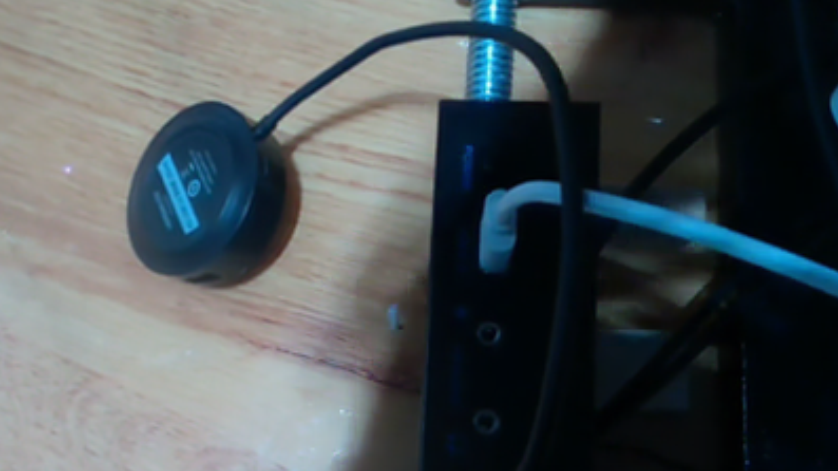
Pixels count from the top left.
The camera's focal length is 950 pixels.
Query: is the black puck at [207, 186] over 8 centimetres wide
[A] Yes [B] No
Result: [B] No
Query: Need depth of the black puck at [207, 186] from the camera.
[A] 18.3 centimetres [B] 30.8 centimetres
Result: [B] 30.8 centimetres
